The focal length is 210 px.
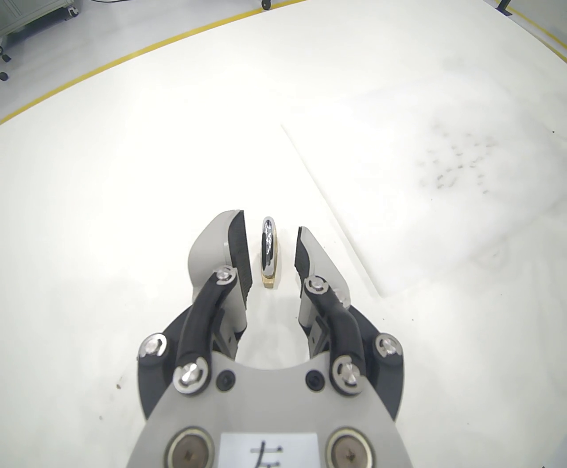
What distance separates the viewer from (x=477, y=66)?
0.263 meters

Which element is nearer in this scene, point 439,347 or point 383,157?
point 439,347

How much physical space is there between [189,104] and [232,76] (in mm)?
63

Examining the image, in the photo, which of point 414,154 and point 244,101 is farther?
point 244,101

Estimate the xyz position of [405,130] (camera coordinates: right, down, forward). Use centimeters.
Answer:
(13.8, -11.0, 21.9)

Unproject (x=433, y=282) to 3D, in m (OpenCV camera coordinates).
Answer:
(0.131, 0.040, 0.171)

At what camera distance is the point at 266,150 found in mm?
210

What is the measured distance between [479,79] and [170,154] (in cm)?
39.8

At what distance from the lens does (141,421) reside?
13.9cm

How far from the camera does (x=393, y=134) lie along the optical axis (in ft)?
0.712

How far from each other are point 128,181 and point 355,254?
0.218 m

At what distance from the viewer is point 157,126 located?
21.8 cm

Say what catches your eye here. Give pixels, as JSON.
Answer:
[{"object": "chromed steel shackle", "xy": [268, 262]}]

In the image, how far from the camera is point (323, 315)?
2.98 inches

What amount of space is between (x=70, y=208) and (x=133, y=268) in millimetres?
92

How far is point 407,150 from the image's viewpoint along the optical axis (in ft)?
0.690

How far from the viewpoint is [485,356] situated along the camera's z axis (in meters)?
0.154

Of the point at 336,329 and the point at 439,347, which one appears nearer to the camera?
the point at 336,329
